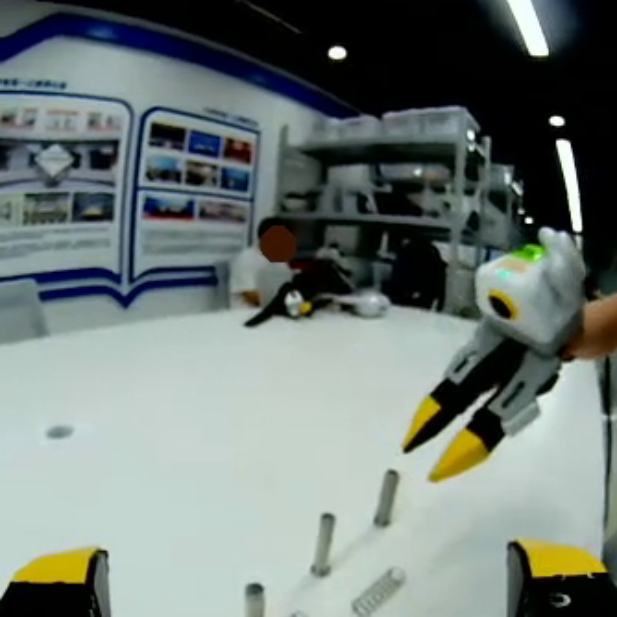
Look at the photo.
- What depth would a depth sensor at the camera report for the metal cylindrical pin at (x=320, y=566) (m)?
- 0.278 m
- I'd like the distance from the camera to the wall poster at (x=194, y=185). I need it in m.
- 2.293 m
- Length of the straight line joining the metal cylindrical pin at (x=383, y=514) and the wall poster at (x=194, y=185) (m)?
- 2.479 m
